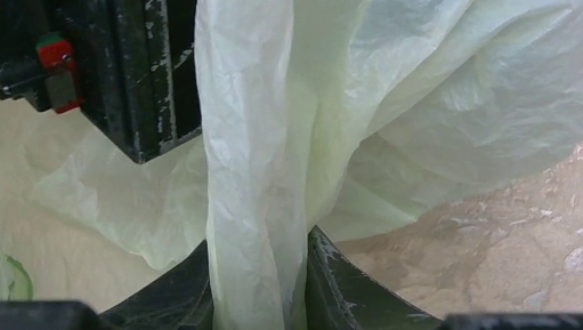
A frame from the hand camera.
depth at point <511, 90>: 0.127 m
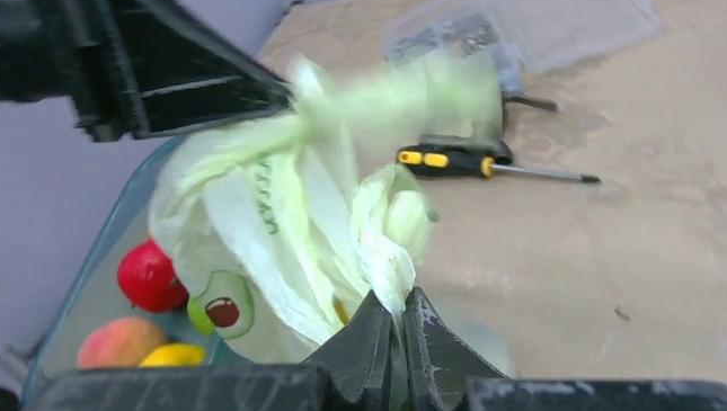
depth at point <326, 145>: 0.251 m
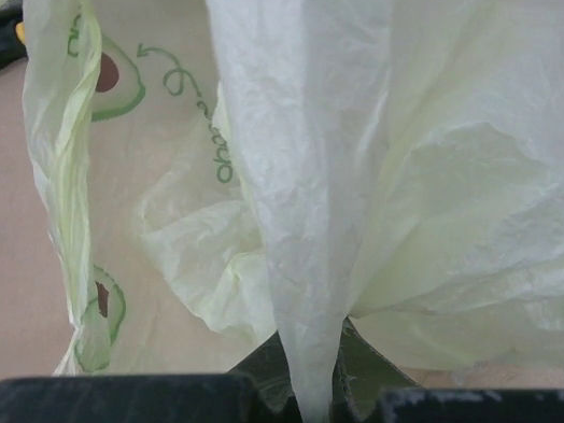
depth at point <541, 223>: 0.133 m
